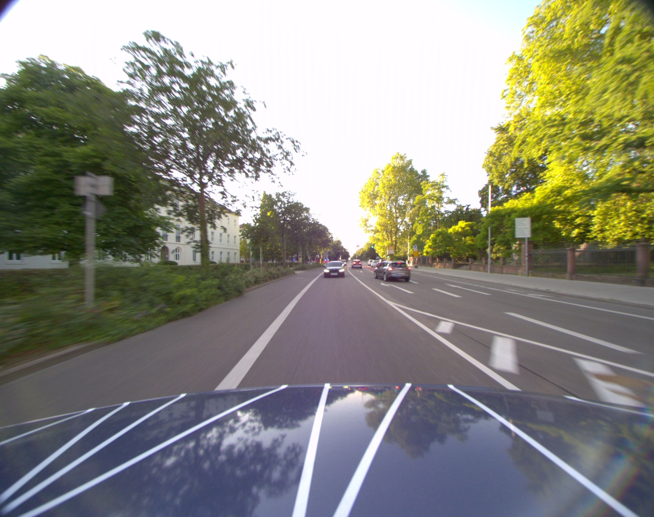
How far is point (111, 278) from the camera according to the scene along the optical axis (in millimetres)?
6567

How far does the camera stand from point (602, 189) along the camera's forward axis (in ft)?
41.5

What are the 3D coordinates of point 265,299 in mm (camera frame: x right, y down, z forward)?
(-2803, 1861, 10942)

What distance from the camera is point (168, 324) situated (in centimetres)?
639

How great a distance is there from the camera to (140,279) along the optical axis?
7170 millimetres

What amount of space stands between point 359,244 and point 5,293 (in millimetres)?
61515

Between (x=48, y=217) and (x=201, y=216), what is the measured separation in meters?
7.62

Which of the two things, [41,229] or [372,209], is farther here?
[372,209]

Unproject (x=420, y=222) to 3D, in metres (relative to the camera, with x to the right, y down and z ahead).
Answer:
(22.72, -8.63, 58.35)

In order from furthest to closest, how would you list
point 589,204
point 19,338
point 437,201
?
1. point 437,201
2. point 589,204
3. point 19,338

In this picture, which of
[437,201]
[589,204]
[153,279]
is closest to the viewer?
[153,279]

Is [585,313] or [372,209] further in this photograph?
[372,209]

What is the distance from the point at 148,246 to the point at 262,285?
8737mm

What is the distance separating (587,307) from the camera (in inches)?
334

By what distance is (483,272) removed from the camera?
81.5 feet

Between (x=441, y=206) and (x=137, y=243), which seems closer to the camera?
(x=137, y=243)

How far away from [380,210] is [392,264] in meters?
43.7

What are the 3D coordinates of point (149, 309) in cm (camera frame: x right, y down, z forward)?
(-480, 138, 645)

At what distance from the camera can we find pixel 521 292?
12.4m

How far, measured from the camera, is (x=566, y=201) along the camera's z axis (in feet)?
58.6

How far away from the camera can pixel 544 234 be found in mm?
18456

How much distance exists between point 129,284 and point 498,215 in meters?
26.8

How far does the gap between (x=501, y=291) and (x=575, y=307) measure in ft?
13.8
